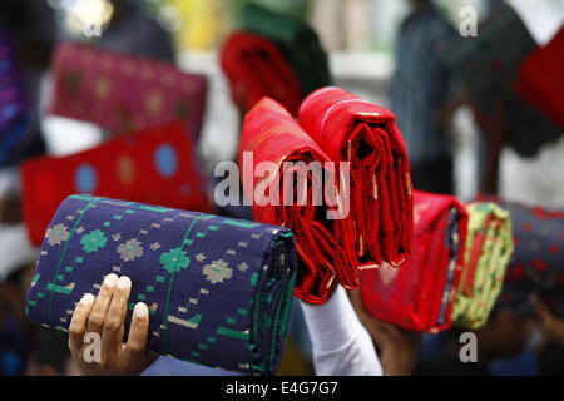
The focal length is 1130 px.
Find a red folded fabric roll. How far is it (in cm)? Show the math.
Position in the image: (307, 214)
Endpoints: (257, 104), (347, 287)
Span in pixels = sqrt((347 - 257)^2 + (287 - 104)^2) = 204 px
Actual span: about 20.1 cm
Distance from the camera = focal length * actual span / span in pixels = 1130 * 20.1 / 204 = 111.3 cm
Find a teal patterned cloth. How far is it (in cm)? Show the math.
Position in the image: (174, 278)
Endpoints: (41, 246), (290, 308)
Span in pixels = sqrt((290 - 41)^2 + (308 - 246)^2) = 257 px
Actual span: about 24.4 cm
Distance from the camera = focal length * actual span / span in pixels = 1130 * 24.4 / 257 = 107.3 cm
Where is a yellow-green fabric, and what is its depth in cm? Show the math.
Position in the image: (485, 263)
Endpoints: (470, 328), (495, 204)
Span in pixels = sqrt((495 - 470)^2 + (328 - 204)^2) = 126 px
Actual span: about 15.3 cm
Distance from the camera = focal length * actual span / span in pixels = 1130 * 15.3 / 126 = 137.2 cm
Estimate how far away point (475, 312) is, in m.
1.352
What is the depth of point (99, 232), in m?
1.122
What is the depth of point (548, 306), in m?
1.518
